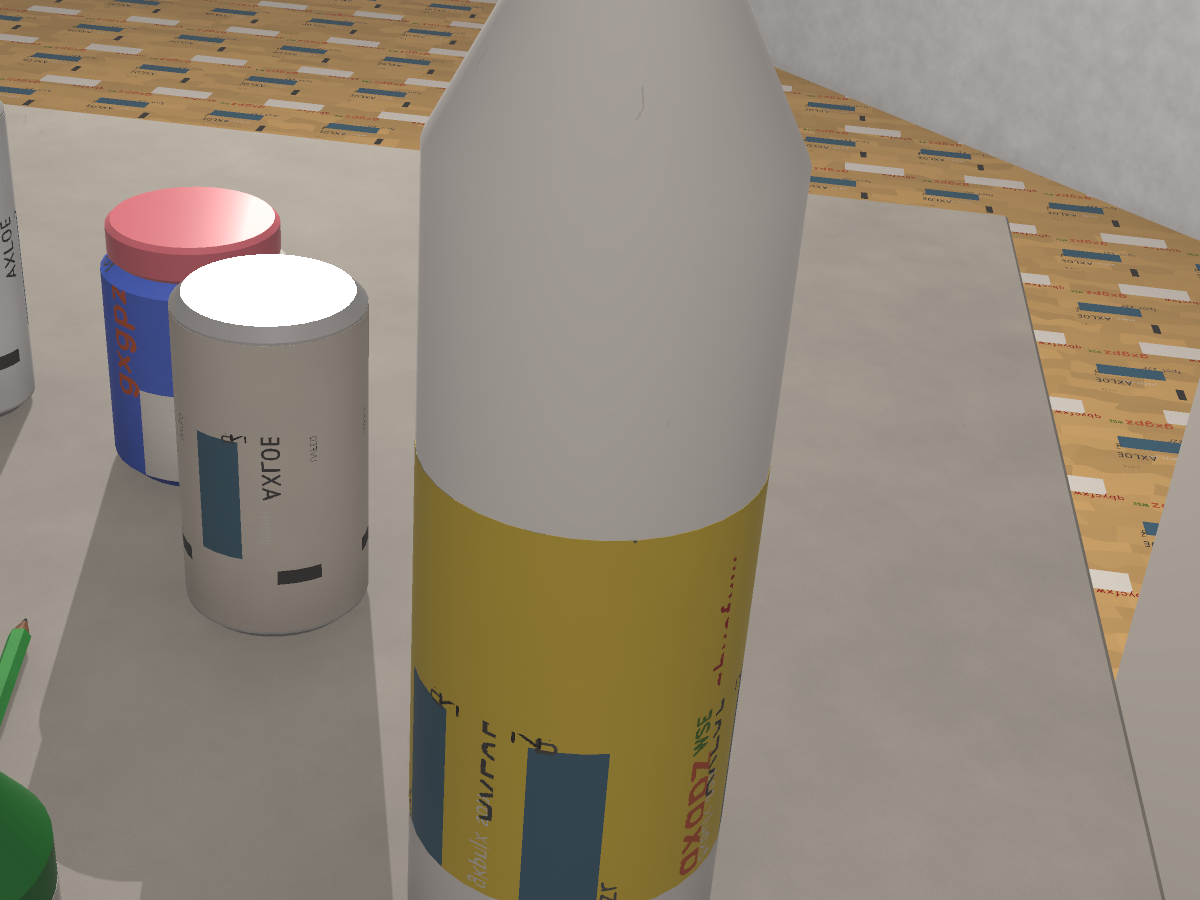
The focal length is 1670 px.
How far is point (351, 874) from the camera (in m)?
0.494
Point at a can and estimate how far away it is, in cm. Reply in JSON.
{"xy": [272, 441], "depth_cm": 54.9}
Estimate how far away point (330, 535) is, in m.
0.577
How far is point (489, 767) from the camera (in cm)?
41.5
